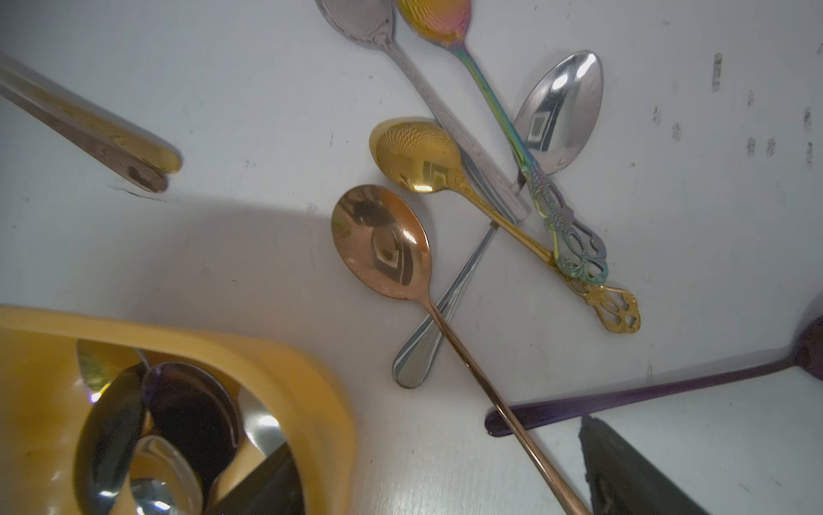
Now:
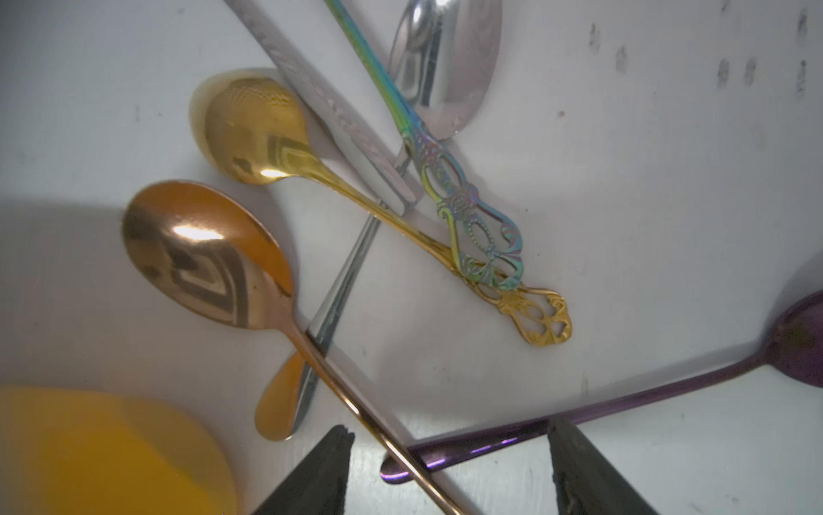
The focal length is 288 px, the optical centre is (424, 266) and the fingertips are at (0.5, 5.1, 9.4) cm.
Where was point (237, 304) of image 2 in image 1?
[403, 276]
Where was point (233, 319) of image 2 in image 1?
[390, 289]
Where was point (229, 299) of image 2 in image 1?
[398, 272]
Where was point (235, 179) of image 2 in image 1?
[402, 188]
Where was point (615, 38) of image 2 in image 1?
[672, 117]
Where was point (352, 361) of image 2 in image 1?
[467, 333]
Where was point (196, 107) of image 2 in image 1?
[375, 139]
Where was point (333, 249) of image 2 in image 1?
[460, 246]
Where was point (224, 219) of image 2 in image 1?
[401, 215]
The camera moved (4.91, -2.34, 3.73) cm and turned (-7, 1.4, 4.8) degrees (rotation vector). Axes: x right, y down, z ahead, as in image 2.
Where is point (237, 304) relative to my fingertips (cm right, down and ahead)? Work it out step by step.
In image 1: (403, 276)
Lens distortion: small
Corrected for the turn = (403, 276) rotated by (7, -1.4, -4.8) degrees = (395, 243)
Disparity in x = 395 − 237 = 158 px
Pixels from centre = 395 − 424 = -29 px
Depth = (focal length × move right − pixels from centre × move ahead) / disparity = (288 × 4.91 − (-29) × 3.73) / 158 = (1414.08 − (-108.17)) / 158 = 1522.25 / 158 = 9.6 cm
Right of the camera = (x − centre x) × depth / focal length = (237 − 424) × 9.6 / 288 = -6.2 cm
Down from the camera = (y − centre y) × depth / focal length = (304 − 266) × 9.6 / 288 = 1.3 cm
Offset = (right, down, depth) − fingertips = (-6.2, 1.3, 9.6) − (0.5, 5.1, 9.4) = (-6.7, -3.8, 0.2) cm
Would the fingertips close on that exact spot? no
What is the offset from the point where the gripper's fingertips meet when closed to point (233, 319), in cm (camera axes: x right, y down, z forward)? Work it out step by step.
In image 1: (390, 289)
Lens distortion: small
Corrected for the turn = (390, 289) rotated by (7, -1.4, -4.8) degrees = (384, 257)
Disparity in x = 384 − 233 = 151 px
Pixels from centre = 384 − 424 = -40 px
Depth = (focal length × move right − pixels from centre × move ahead) / disparity = (288 × 4.91 − (-40) × 3.73) / 151 = (1414.08 − (-149.2)) / 151 = 1563.28 / 151 = 10.4 cm
Right of the camera = (x − centre x) × depth / focal length = (233 − 424) × 10.4 / 288 = -6.9 cm
Down from the camera = (y − centre y) × depth / focal length = (319 − 266) × 10.4 / 288 = 1.9 cm
Offset = (right, down, depth) − fingertips = (-6.9, 1.9, 10.4) − (0.5, 5.1, 9.4) = (-7.4, -3.2, 1.0) cm
Would the fingertips close on that exact spot? no
